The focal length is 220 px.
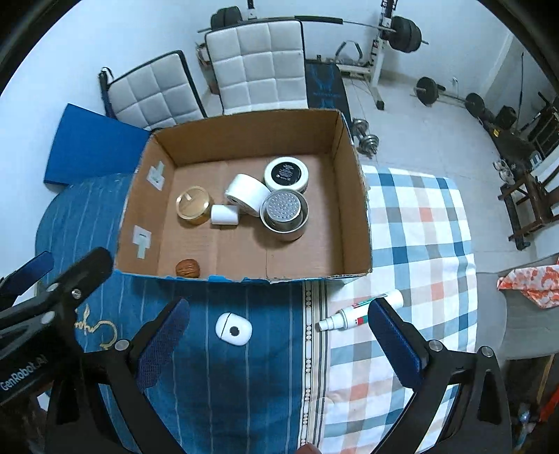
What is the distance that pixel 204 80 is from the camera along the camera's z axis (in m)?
1.432

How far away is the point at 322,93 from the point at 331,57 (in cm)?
65.0

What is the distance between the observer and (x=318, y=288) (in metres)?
0.320

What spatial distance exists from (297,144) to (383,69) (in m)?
2.068

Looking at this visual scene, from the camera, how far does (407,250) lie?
32.4cm

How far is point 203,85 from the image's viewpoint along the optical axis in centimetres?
145.2

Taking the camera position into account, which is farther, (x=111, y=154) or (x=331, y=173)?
(x=111, y=154)

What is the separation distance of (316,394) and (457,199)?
1.552 ft

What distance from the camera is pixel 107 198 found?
0.400 m

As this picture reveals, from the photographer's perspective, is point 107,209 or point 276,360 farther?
point 107,209

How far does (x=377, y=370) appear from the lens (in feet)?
0.877

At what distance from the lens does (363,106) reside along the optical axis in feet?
4.609

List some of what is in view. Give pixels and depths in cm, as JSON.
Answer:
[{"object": "steel perforated cup", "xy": [285, 213], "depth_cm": 29.6}, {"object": "black-lidded white jar", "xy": [287, 172], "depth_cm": 35.0}, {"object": "white spray bottle", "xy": [360, 311], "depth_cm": 28.1}, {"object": "walnut", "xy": [188, 268], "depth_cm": 31.2}, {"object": "white oval case", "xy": [233, 329], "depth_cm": 29.9}, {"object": "small white cylinder", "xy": [224, 214], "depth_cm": 33.9}]

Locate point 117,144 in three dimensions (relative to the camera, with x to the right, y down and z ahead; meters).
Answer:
(-0.625, -0.349, 0.606)

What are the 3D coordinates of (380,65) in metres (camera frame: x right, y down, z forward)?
(0.845, -1.400, 1.218)

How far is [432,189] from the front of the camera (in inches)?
14.03

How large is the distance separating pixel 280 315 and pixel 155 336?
10.18 inches

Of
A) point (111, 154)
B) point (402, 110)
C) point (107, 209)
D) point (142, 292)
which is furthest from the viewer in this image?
point (402, 110)
